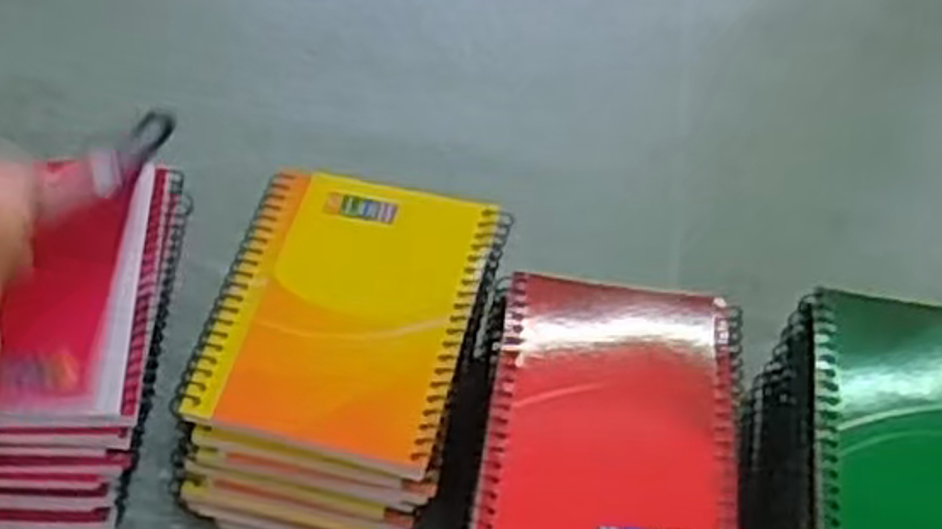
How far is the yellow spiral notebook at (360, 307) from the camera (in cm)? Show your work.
Opposite edges: (386, 184), (304, 451)
True size: about 11.0 cm
Size in the image = sqrt((386 - 304)^2 + (451 - 184)^2) = 279 px
Focal length: about 1190 px
Depth = focal length * true size / size in the image = 1190 * 11.0 / 279 = 46.9 cm
